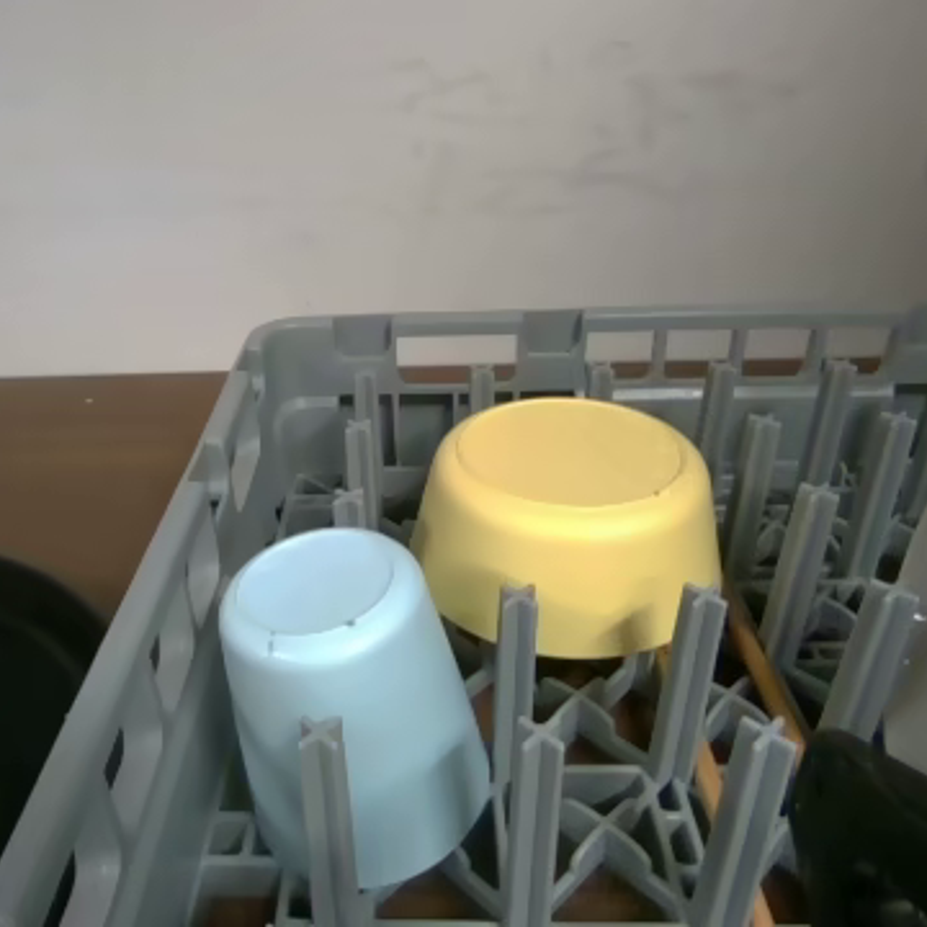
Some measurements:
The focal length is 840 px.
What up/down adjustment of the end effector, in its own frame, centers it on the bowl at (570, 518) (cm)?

The up/down move of the end effector in its own frame that lines it up with the bowl at (570, 518) is 5.9 cm down.

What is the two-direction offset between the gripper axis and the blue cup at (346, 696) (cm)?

Go 0.8 cm to the left and 7.1 cm down.

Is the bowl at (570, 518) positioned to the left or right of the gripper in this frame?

Right.

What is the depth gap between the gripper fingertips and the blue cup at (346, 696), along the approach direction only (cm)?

9.6 cm.

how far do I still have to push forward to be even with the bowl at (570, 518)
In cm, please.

The bowl at (570, 518) is 16.8 cm ahead.

